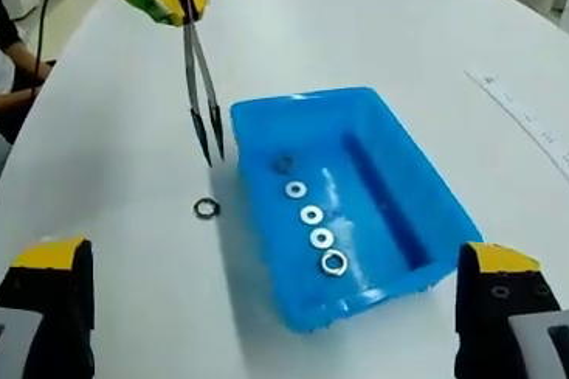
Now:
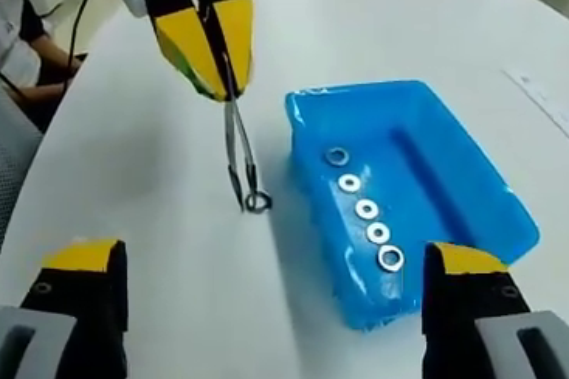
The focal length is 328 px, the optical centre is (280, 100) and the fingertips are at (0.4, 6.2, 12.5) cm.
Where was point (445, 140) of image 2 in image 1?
[392, 146]
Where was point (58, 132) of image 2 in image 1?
[27, 140]
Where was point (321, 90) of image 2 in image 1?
[268, 100]
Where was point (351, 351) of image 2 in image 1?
[294, 352]
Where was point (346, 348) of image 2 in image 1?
[289, 349]
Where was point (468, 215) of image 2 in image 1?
[415, 220]
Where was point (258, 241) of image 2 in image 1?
[207, 246]
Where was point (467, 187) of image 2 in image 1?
[414, 193]
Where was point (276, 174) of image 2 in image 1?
[225, 182]
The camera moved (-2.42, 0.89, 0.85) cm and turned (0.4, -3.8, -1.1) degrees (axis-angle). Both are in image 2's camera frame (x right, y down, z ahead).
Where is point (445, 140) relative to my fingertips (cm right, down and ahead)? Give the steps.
Match in image 1: (392, 146)
Lens distortion: too large to triangulate
Depth ≈ 22.7 cm
Right of the camera ≈ 12.7 cm
Down from the camera ≈ 3.1 cm
Offset = (right, down, depth) − fingertips = (12.7, 3.1, 22.7) − (0.4, 6.2, 12.5) = (12.3, -3.1, 10.2) cm
Between the fingers? no
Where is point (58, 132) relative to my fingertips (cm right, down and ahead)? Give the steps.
Match in image 1: (27, 140)
Lens distortion: too large to triangulate
Depth ≈ 27.2 cm
Right of the camera ≈ -22.1 cm
Down from the camera ≈ 3.2 cm
Offset = (right, down, depth) − fingertips = (-22.1, 3.2, 27.2) − (0.4, 6.2, 12.5) = (-22.5, -3.0, 14.7) cm
Between the fingers? no
